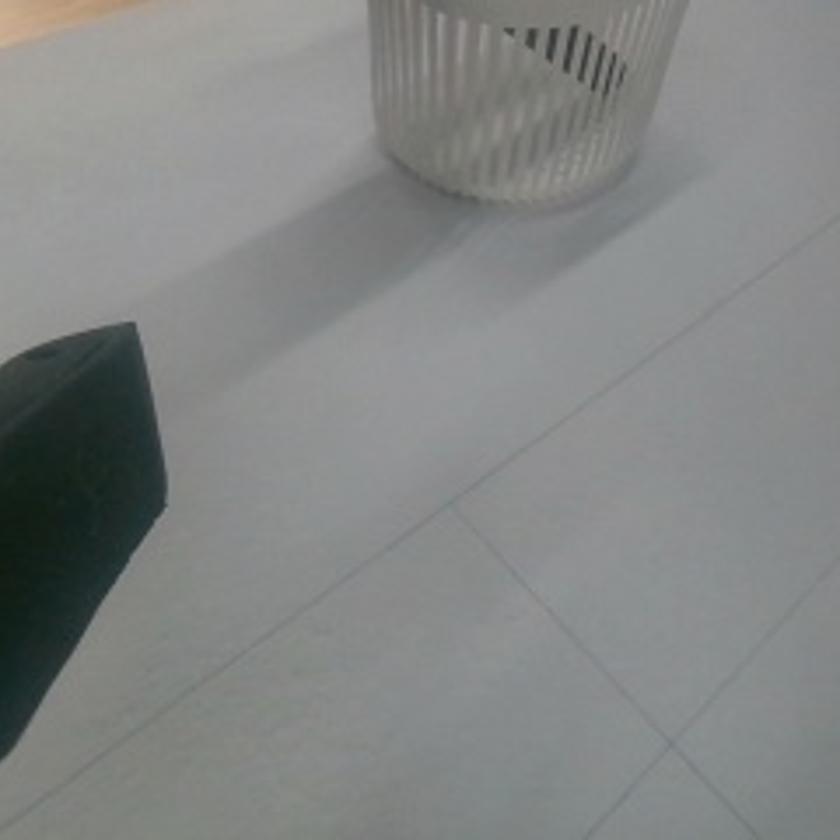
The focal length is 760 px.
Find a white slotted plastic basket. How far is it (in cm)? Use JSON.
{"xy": [512, 78], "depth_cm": 25.7}
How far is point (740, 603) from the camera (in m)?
0.23
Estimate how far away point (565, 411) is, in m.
0.26
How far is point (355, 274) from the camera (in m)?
0.28
